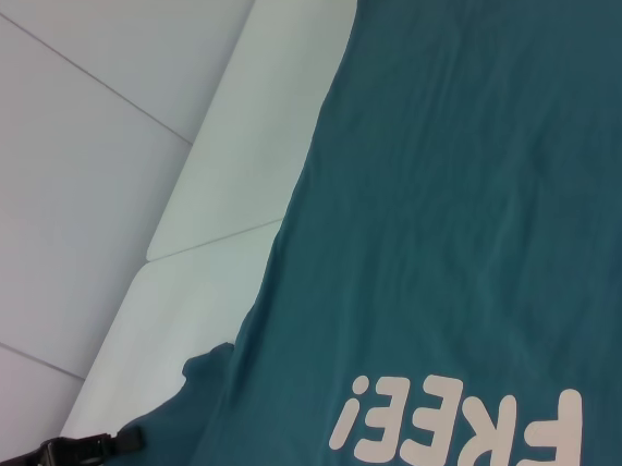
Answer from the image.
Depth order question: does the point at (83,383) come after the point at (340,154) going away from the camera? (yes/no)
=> Yes.
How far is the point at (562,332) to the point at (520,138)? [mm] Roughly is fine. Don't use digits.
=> One hundred fifty millimetres.
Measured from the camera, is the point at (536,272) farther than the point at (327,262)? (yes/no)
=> No.
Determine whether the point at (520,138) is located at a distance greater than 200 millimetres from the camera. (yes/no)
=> Yes.
